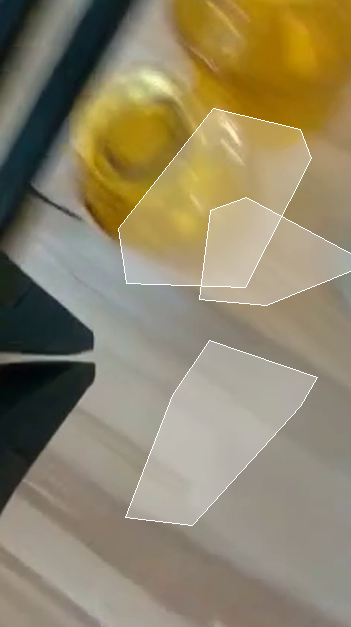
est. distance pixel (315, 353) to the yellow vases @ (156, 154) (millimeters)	118
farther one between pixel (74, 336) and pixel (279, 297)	pixel (279, 297)
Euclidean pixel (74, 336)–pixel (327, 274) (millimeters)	152
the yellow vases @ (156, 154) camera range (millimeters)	233
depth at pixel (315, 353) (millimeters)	218
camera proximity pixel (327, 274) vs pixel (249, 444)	pixel (327, 274)
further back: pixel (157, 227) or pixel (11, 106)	pixel (11, 106)
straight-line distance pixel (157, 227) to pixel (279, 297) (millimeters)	66
